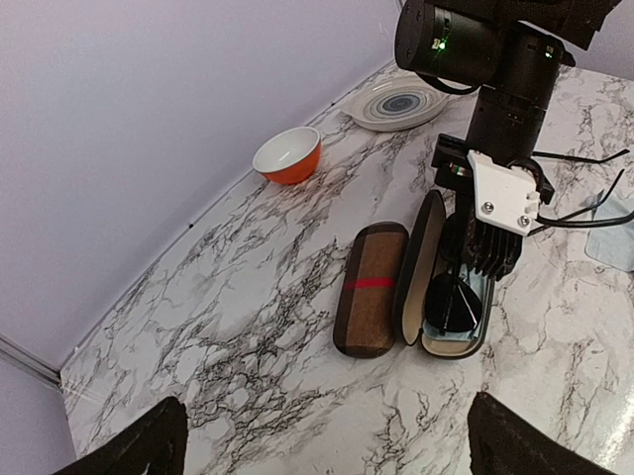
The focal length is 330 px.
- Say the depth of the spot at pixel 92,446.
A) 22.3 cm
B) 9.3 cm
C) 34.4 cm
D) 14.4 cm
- C)
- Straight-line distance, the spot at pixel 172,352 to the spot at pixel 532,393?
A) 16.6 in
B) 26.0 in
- A)
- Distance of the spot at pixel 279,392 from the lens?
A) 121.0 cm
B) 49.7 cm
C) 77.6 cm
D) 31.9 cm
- D)
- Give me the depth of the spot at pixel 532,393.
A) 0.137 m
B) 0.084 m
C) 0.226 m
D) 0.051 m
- C)
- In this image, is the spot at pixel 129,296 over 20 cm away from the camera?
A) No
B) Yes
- B)
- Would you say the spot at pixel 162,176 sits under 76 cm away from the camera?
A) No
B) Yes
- B)
